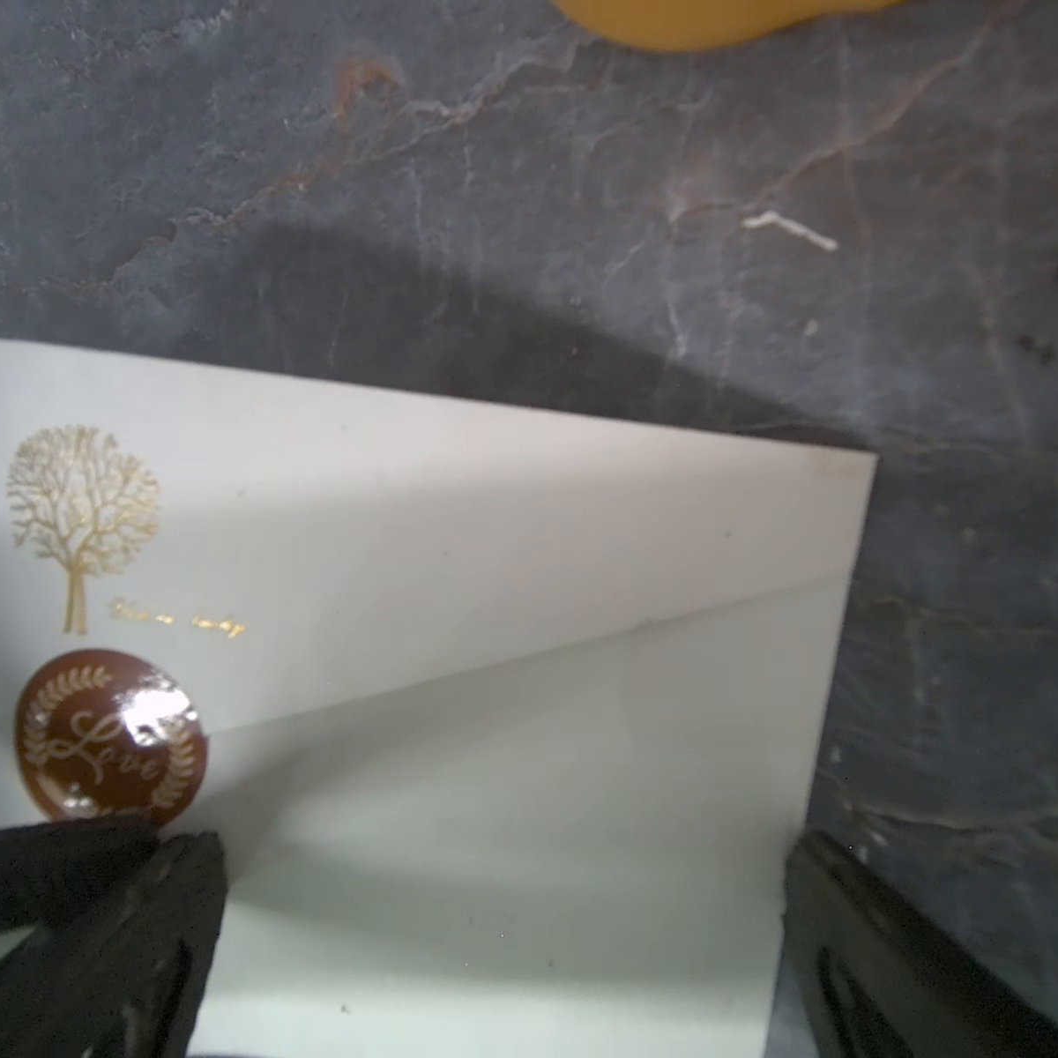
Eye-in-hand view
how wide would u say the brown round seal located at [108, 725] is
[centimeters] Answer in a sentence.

The physical width of the brown round seal located at [108, 725] comes out to 3.0 cm.

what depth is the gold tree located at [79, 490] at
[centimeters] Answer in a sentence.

The distance from the camera to the gold tree located at [79, 490] is 9.2 cm.

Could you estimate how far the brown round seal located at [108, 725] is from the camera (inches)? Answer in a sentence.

The range from the camera to the brown round seal located at [108, 725] is 3.7 in.

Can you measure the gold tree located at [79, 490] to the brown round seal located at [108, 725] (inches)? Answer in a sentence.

Measured in 3D, the distance from the gold tree located at [79, 490] to the brown round seal located at [108, 725] is 1.4 in.

